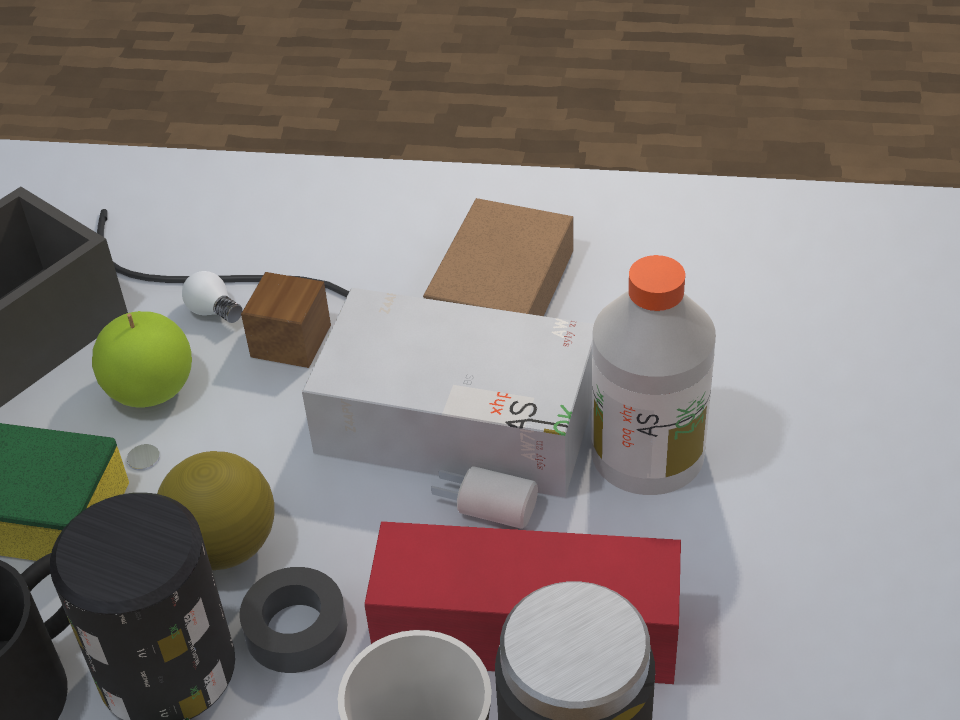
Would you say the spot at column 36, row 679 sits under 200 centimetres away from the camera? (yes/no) Yes
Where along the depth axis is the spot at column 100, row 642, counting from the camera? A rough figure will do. 73 centimetres
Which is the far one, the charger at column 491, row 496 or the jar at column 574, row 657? The charger
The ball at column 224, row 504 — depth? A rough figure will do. 81 centimetres
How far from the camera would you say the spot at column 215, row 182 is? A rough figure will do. 110 centimetres
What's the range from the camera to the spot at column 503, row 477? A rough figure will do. 86 centimetres
